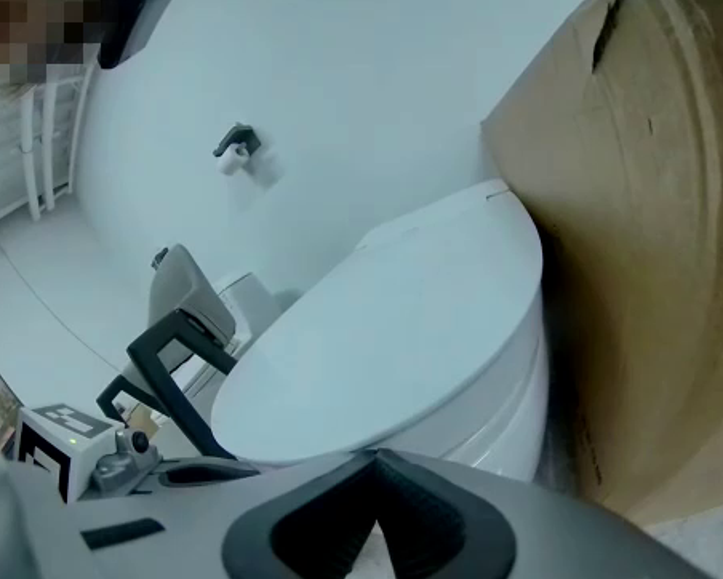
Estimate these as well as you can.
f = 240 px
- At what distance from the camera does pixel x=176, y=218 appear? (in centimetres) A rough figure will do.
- 128 centimetres.
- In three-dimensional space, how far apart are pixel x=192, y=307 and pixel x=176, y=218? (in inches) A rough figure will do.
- The distance is about 51 inches.
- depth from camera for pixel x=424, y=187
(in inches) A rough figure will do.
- Its depth is about 32 inches.
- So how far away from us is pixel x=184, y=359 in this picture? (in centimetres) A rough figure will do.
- I'd say 63 centimetres.
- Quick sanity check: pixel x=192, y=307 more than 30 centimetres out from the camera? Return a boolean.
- true
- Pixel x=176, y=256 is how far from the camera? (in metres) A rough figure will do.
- Depth: 0.56 metres.
